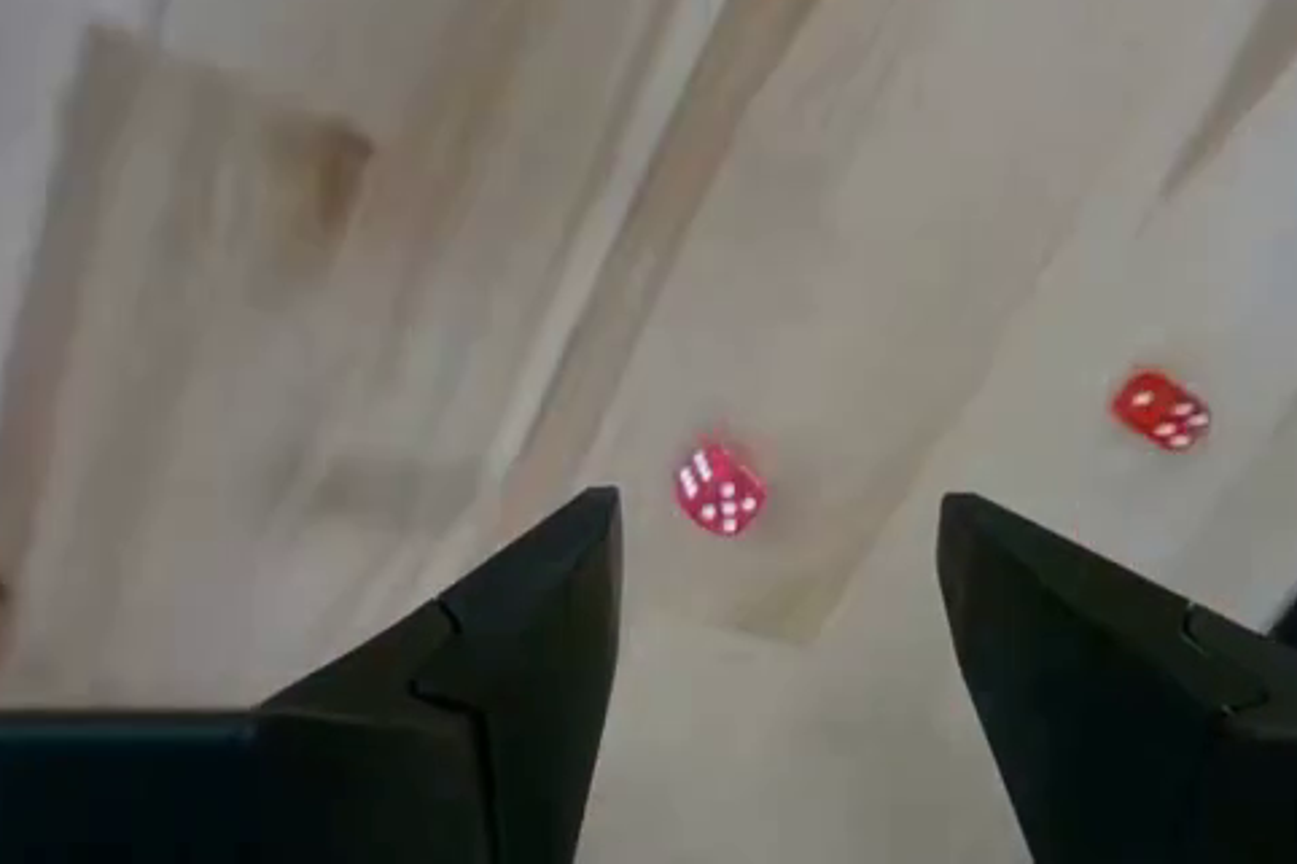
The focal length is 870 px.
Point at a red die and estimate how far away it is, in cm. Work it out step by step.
Location: (719, 488)
Edges: (686, 457), (752, 524)
Apparent span = sqrt((752 - 686)^2 + (524 - 457)^2) = 94 px
Physical span: about 2.1 cm
Distance from the camera = focal length * physical span / apparent span = 870 * 2.1 / 94 = 19.4 cm
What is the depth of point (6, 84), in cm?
13.1
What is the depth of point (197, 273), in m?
0.15
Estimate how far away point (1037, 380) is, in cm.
20.5
